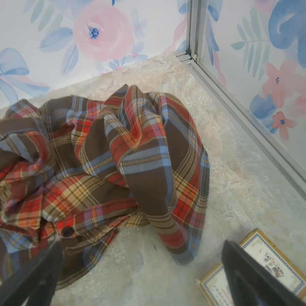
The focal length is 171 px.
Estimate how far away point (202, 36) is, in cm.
45.4
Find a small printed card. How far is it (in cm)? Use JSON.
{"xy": [278, 261], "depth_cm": 17.3}
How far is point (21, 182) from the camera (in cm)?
20.7
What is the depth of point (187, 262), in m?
0.191
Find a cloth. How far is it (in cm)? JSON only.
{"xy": [90, 169], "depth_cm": 21.4}
